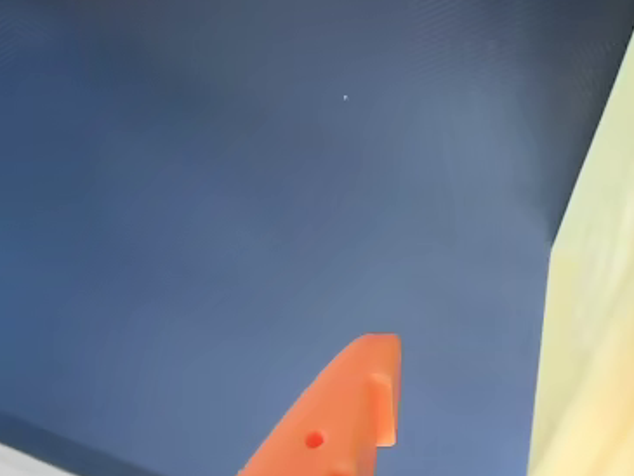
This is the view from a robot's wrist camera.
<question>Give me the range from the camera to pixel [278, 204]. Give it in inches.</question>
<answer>7.2</answer>
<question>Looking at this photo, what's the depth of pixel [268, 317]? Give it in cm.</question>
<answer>21.9</answer>
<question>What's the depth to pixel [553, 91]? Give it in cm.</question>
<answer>13.4</answer>
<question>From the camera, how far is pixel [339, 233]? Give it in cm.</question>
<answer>18.4</answer>
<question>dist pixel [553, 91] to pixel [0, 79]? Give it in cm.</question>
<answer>15.5</answer>
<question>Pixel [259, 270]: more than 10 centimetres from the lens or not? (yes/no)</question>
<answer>yes</answer>
